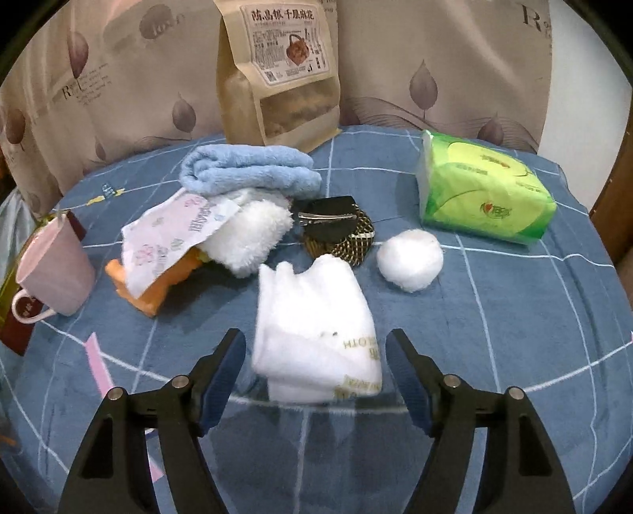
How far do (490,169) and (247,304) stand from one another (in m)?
0.22

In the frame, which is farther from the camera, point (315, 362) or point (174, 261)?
point (174, 261)

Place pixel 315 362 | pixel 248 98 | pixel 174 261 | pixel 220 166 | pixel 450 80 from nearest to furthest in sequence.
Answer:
pixel 315 362
pixel 174 261
pixel 220 166
pixel 248 98
pixel 450 80

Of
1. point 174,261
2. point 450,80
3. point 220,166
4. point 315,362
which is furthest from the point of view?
point 450,80

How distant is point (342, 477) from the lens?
0.299ft

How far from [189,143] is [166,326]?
387 mm

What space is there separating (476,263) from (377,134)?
0.26 meters

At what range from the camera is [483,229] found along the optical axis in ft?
0.58

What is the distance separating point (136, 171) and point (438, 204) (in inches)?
19.48

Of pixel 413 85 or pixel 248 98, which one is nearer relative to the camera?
pixel 248 98

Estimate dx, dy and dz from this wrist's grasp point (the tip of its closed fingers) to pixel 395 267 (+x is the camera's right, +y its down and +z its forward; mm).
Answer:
(51, -37, 22)

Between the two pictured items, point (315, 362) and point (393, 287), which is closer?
point (315, 362)

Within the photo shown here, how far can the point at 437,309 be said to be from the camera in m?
0.15

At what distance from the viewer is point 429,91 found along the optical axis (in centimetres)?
29.8

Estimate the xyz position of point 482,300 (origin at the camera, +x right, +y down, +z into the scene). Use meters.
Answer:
(0.127, 0.024, 0.152)

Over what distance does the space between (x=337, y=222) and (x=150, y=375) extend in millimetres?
180

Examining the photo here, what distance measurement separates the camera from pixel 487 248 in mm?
182

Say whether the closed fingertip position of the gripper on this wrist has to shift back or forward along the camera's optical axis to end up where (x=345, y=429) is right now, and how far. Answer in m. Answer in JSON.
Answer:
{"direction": "back", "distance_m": 0.019}

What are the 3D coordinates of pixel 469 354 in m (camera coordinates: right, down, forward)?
(0.101, 0.056, 0.129)

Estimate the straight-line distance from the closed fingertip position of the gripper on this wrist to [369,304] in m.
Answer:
0.05

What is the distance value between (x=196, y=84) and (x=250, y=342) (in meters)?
0.45

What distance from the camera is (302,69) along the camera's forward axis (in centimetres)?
22.9

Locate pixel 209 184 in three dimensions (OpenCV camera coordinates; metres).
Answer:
(-0.067, -0.053, 0.139)

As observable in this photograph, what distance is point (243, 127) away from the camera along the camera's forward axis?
232mm

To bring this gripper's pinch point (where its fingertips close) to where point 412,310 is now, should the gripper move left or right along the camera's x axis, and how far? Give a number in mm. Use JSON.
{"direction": "right", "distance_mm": 65}

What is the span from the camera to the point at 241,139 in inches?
9.87

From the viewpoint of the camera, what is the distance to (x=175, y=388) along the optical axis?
66 mm
